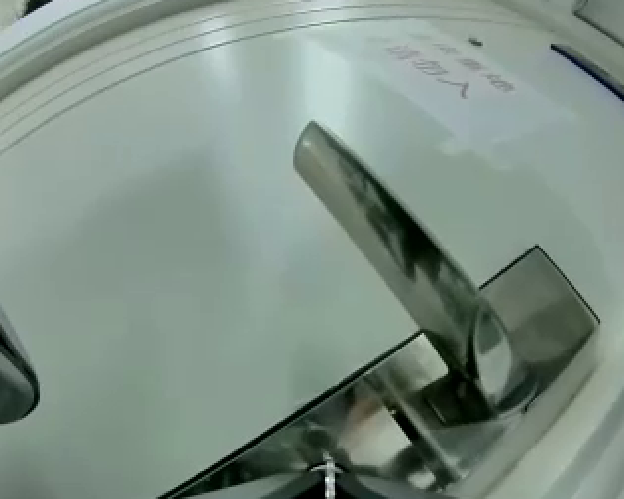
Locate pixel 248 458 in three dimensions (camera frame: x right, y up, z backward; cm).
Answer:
(-3.1, -9.2, -11.1)

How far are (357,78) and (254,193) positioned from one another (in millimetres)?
193

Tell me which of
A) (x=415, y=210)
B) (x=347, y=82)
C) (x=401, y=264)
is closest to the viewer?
(x=401, y=264)

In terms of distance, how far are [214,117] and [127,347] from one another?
20.5 centimetres

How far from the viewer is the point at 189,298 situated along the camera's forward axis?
163mm

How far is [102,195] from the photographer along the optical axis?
216 mm

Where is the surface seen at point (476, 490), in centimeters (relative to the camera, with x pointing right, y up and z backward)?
(7.0, -9.9, -8.7)

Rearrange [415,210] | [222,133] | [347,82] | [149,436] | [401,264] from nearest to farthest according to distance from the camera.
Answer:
[401,264] → [149,436] → [415,210] → [222,133] → [347,82]

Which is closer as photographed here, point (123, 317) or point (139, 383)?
point (139, 383)

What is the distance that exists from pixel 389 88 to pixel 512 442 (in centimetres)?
32.1

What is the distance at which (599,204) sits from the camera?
0.21 meters

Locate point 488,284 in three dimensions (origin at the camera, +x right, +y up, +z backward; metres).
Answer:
(0.108, -0.017, -0.165)

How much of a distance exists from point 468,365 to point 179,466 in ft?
0.45

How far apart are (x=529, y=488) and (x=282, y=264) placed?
16.8cm

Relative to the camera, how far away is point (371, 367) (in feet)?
0.45

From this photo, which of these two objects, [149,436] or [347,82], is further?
[347,82]

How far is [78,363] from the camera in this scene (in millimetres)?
141

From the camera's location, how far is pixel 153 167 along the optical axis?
9.02 inches

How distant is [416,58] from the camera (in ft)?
1.14

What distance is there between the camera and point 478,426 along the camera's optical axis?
105 mm

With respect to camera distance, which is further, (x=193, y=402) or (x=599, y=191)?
(x=599, y=191)

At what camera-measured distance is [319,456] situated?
0.352 ft

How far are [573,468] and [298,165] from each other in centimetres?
18.1
